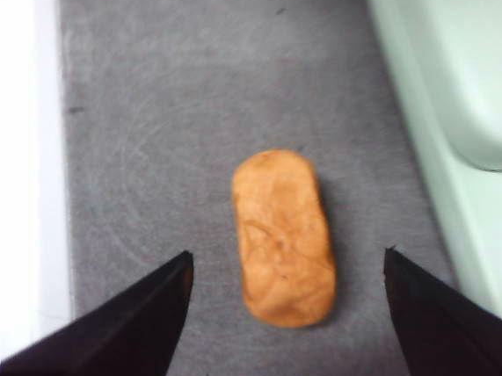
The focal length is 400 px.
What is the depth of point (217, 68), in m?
0.267
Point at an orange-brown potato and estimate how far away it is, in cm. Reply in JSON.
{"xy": [287, 268], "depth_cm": 19.1}
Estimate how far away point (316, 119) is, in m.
0.262
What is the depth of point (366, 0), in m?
0.297
